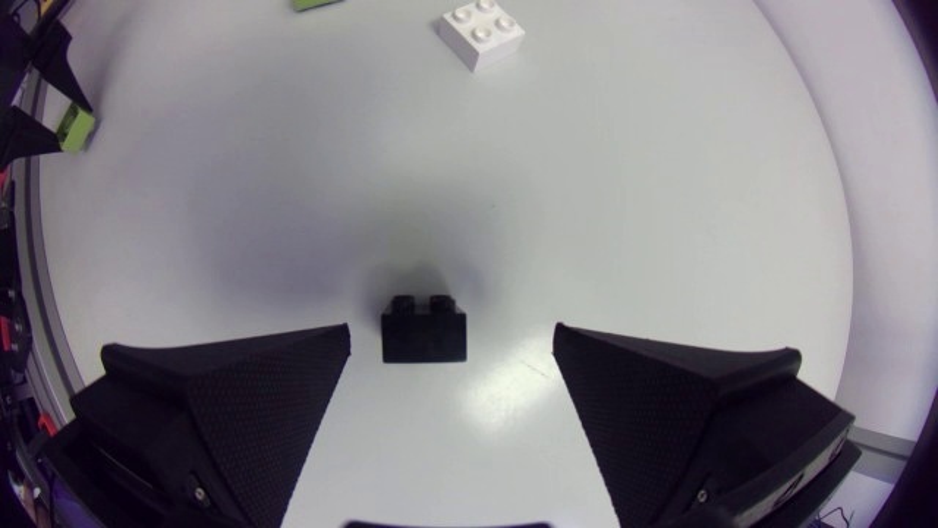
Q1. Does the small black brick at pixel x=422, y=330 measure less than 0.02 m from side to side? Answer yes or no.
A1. no

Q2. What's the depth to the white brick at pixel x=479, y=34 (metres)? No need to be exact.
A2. Approximately 0.14 m.

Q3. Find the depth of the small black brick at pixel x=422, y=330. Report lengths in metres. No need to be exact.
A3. Around 0.12 m.

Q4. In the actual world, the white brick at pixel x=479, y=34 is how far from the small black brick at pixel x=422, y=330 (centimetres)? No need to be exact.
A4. Somewhere around 14 cm.

